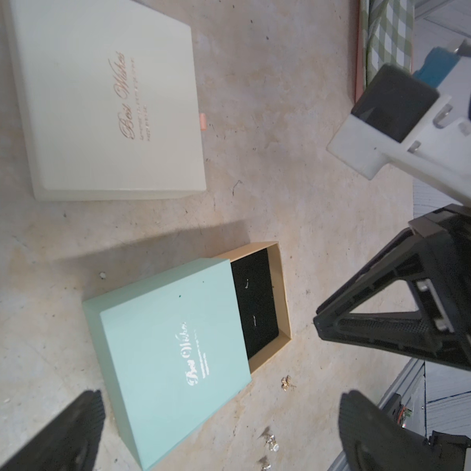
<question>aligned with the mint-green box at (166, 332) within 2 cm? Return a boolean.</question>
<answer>False</answer>
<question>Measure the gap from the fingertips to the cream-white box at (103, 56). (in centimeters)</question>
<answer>15.5 cm.</answer>
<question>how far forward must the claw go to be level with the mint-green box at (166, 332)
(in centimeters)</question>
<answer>5.4 cm.</answer>
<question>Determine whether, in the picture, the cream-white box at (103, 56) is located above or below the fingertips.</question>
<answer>Above.</answer>
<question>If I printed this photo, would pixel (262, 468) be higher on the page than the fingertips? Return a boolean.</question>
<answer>False.</answer>
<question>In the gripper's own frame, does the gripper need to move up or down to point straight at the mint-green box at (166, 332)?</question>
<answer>Down.</answer>
